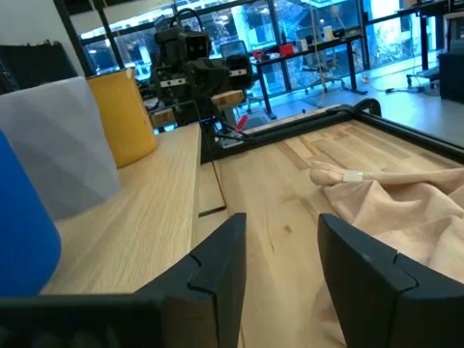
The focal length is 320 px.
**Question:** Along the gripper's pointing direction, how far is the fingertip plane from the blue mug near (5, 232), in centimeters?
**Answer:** 2.5 cm.

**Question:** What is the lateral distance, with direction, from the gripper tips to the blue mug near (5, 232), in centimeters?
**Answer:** Left: 12.5 cm.

